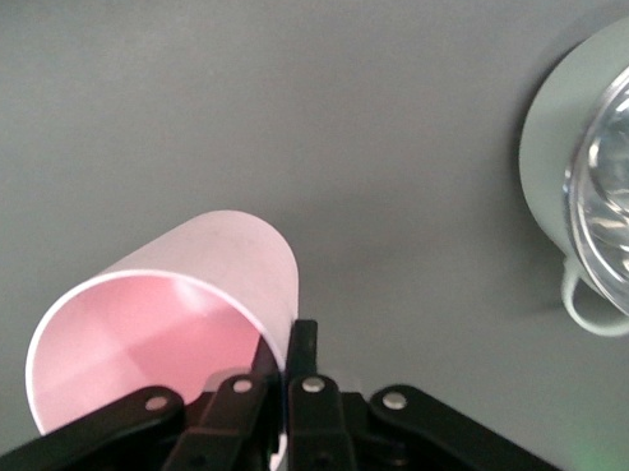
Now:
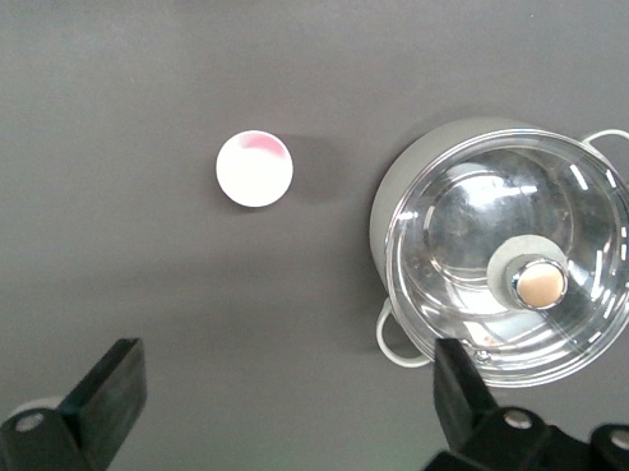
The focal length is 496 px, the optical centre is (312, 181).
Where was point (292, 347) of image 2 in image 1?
[450, 325]
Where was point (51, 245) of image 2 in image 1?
hidden
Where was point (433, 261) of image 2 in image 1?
[610, 204]
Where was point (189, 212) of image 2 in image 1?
[306, 203]
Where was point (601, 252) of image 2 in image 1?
out of view
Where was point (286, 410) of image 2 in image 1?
[455, 391]
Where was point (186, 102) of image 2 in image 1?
[276, 82]
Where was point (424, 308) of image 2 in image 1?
[626, 265]
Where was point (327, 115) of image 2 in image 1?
[441, 56]
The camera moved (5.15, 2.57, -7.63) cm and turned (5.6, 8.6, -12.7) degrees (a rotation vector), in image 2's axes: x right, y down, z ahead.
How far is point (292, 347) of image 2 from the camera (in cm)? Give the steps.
Match in image 1: (450, 325)
Lens distortion: small
With the camera's turn undone = (450, 325) rotated by (-5.6, -8.6, 12.7) degrees = (336, 394)
Disparity in y = 394 - 347 = 47 px
Pixels from centre = 394 - 181 = 213 px
Depth = (focal length * move down - pixels from centre * move ahead) / disparity = (496 * 2.57 - 213 * (-7.63)) / 47 = (1274.72 - (-1625.19)) / 47 = 2899.91 / 47 = 61.7 cm
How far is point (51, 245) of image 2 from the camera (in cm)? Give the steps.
Match in image 1: hidden, so can't triangulate
Depth: about 59.4 cm
